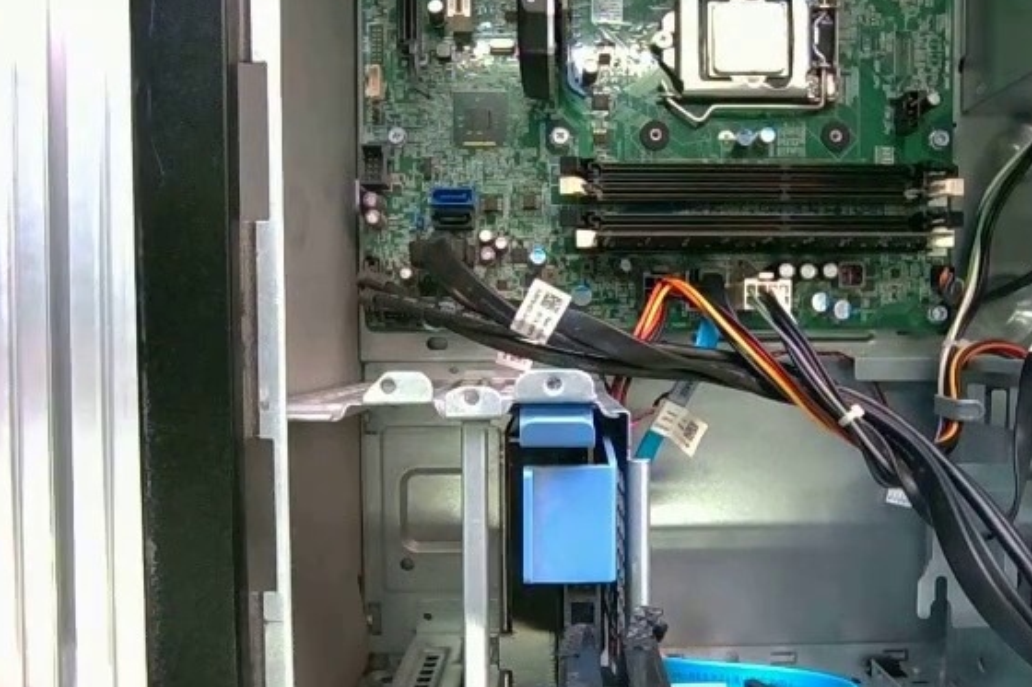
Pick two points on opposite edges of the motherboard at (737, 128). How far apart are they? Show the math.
Real span ≈ 24.5 cm
Edge pixels: (362, 128), (951, 128)
Span in pixels = 951 − 362 = 589 px
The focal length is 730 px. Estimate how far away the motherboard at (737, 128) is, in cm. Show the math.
Distance from the camera = focal length × real span / span in pixels = 730 × 24.5 / 589 = 30.4 cm
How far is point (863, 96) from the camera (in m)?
0.301
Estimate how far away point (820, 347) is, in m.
0.312
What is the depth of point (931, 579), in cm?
26.5
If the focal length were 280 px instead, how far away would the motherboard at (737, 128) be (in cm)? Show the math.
Distance from the camera = focal length × real span / span in pixels = 280 × 24.5 / 589 = 11.6 cm
